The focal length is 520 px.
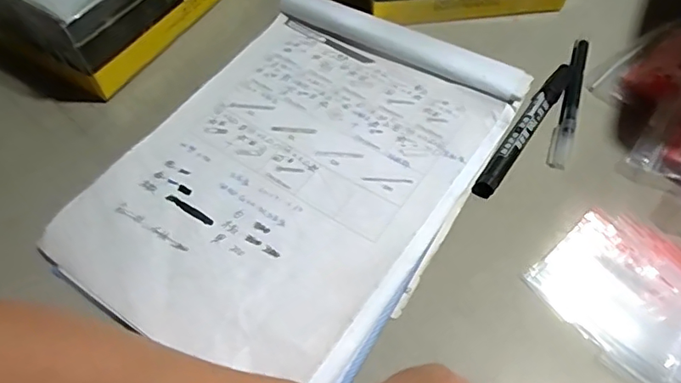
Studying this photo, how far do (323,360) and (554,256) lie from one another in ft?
0.540

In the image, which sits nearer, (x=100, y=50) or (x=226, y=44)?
(x=100, y=50)

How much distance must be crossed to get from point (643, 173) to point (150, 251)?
0.343 meters

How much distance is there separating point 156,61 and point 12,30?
0.112m

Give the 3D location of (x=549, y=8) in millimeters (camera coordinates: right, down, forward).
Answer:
(182, -158, 466)

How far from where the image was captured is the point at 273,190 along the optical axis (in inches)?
14.42

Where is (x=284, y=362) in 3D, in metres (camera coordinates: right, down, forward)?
(-0.033, 0.100, 0.301)

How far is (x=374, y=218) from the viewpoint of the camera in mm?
352

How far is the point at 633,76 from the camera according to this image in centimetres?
41.1

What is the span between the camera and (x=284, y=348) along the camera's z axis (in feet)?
1.000

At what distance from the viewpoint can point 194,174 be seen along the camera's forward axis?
37.5 centimetres

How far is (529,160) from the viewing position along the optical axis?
382 millimetres

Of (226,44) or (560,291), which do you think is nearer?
(560,291)

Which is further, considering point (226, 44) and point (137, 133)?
point (226, 44)

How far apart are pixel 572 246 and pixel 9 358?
13.12 inches

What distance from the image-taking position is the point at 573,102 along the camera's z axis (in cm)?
40.7

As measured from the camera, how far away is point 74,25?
368 millimetres

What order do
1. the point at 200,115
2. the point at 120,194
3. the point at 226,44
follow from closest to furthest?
1. the point at 120,194
2. the point at 200,115
3. the point at 226,44

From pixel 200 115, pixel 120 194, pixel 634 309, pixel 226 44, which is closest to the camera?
pixel 634 309

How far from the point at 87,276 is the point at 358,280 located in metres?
0.177

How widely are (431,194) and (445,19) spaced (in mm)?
191

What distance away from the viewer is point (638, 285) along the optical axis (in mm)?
325

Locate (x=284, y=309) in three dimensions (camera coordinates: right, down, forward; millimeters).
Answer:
(-35, 73, 318)
